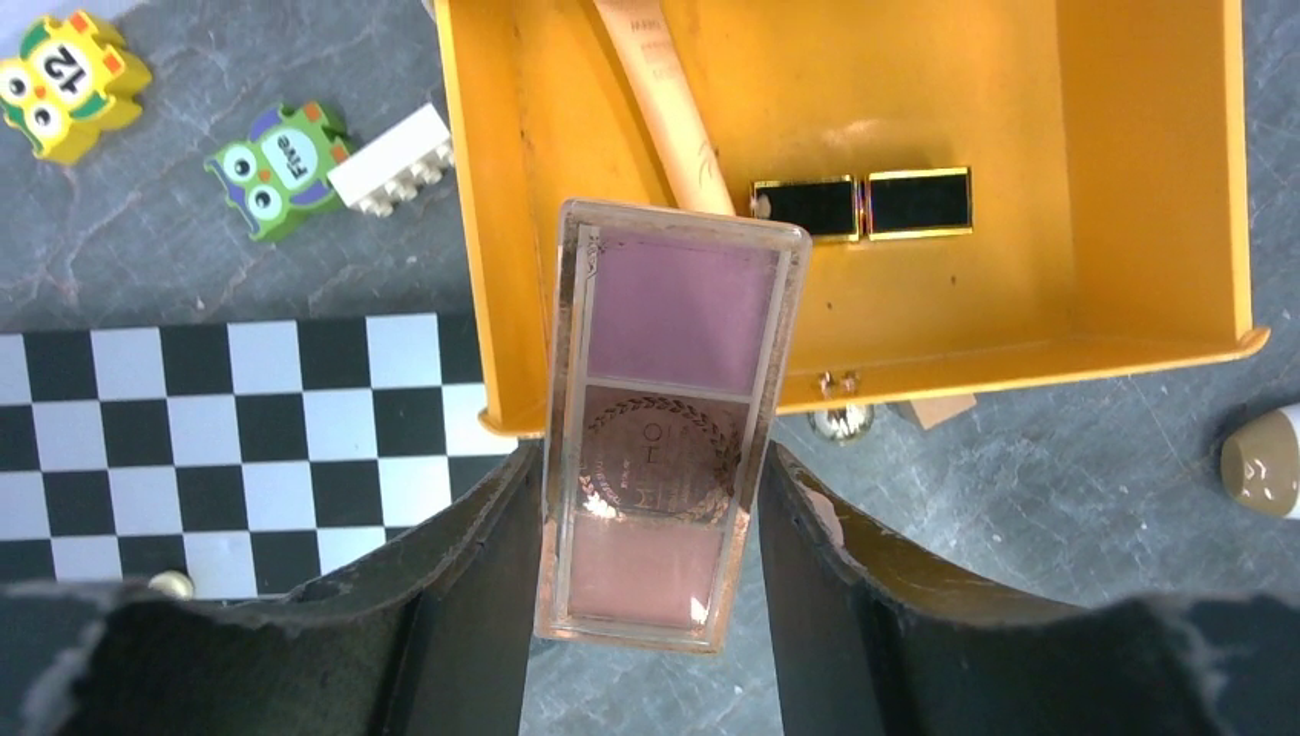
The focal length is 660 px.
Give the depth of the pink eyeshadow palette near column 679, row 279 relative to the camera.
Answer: 0.123m
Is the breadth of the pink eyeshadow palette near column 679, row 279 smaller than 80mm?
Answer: Yes
